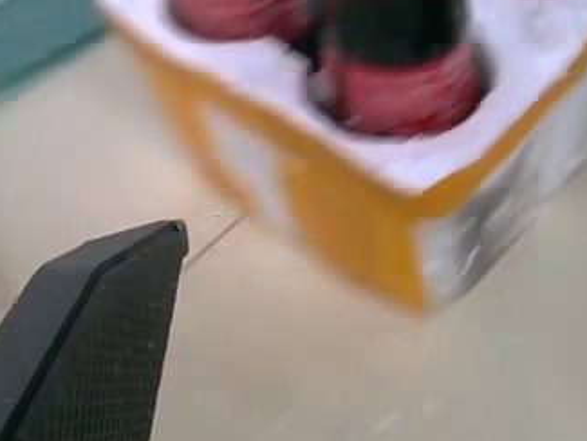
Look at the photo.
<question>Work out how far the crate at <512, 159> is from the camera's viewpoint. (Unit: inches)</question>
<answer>9.0 inches.</answer>
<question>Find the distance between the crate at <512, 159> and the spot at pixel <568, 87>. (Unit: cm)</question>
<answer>~3.4 centimetres</answer>
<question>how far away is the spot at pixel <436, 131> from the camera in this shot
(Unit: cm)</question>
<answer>I'd say 23.0 centimetres.</answer>
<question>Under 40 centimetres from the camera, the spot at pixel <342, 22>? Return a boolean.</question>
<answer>True</answer>
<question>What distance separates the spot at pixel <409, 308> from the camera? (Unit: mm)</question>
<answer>It's about 290 millimetres away.</answer>
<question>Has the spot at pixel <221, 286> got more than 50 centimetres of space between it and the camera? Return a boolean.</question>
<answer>False</answer>
